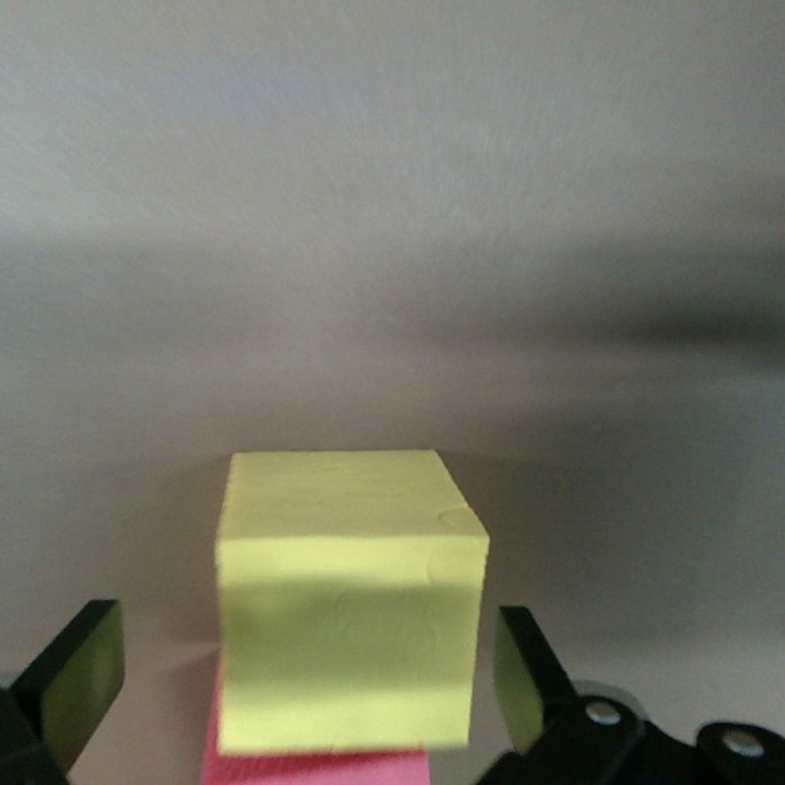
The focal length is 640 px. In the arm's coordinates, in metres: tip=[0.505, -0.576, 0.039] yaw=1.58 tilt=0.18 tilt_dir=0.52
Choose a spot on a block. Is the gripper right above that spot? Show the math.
Block: pixel (354, 551)
Spot straight below the gripper: (310, 639)
Gap right in the image ≈ 0.010 m
Gap up in the image ≈ 0.036 m
Image right, in the arm's axes = (cos(yaw), sin(yaw)) = (cos(1.58), sin(1.58)) = (-0.009, 1.000)
Image up, in the arm's axes = (-sin(yaw), cos(yaw)) = (-1.000, -0.009)
Move = gap right × image right + gap up × image up = 0.010 × (-0.009, 1.000) + 0.036 × (-1.000, -0.009) = (-0.036, 0.010) m
New position = tip + move = (0.505, -0.576) + (-0.036, 0.010) = (0.469, -0.566) m
Distance to move = √((-0.036)² + 0.010²) = 0.037 m
Lined up (within 0.02 m)? 0.037 ≥ 0.02, so no
